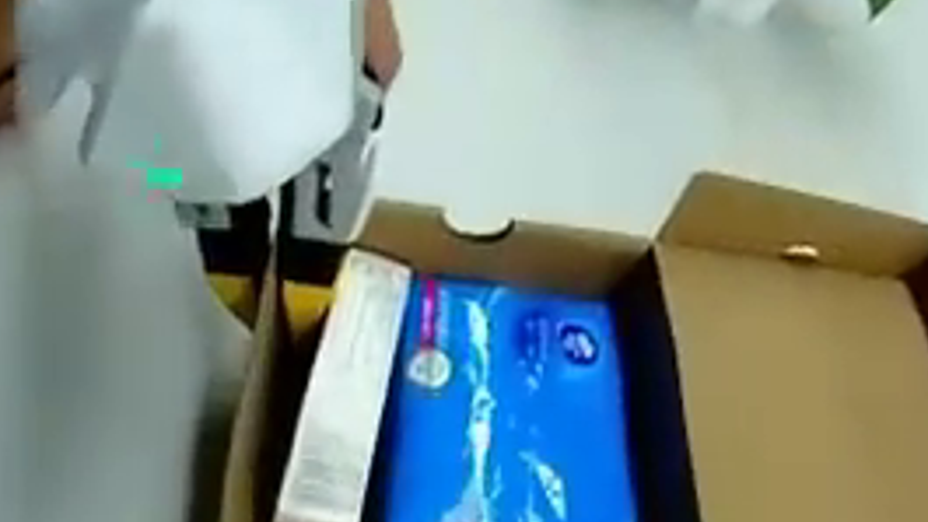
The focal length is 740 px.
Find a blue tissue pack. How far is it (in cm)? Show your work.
Position in the image: (506, 415)
Opposite edges: (385, 433), (623, 447)
Size in the image = √((623 - 385)² + (447 - 433)²) = 238 px
True size ≈ 9.4 cm
Distance = focal length × true size / size in the image = 740 × 9.4 / 238 = 29.2 cm
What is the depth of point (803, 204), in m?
0.32
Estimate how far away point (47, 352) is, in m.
0.30
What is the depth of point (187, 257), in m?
0.36
